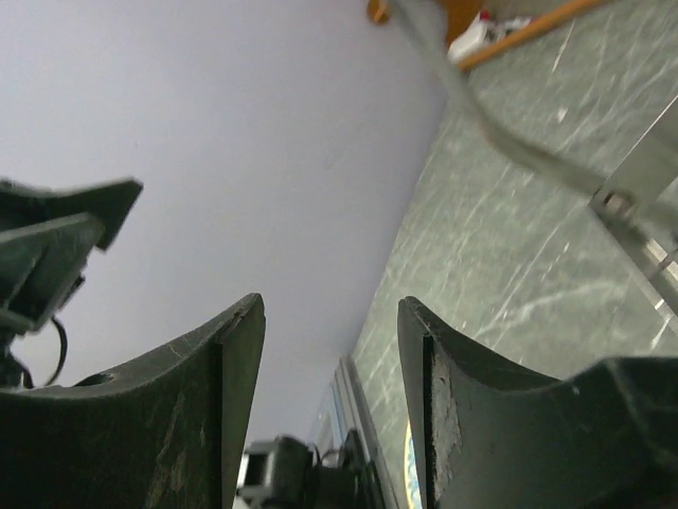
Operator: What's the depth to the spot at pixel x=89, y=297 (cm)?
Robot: 71.4 cm.
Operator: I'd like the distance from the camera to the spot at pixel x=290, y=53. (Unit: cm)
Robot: 66.2 cm.
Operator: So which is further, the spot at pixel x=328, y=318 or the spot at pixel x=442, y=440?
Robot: The spot at pixel x=328, y=318.
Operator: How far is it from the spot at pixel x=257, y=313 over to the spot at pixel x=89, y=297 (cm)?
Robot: 71.3 cm.
